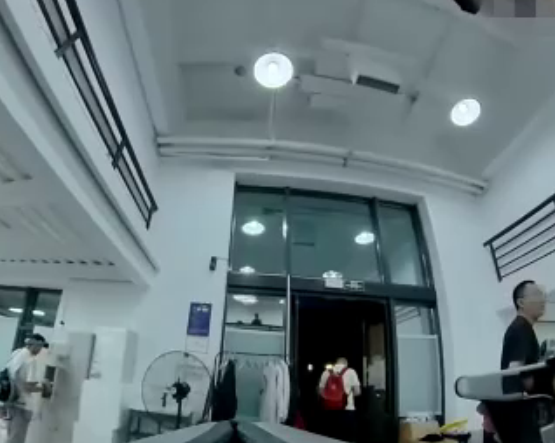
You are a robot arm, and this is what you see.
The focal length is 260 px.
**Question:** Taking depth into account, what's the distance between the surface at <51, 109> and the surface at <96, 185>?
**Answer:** 2.6 feet

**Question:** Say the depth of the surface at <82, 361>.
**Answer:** 7.6 feet

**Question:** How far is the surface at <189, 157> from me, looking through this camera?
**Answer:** 16.1 feet

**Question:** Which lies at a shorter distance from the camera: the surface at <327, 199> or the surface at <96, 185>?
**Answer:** The surface at <96, 185>

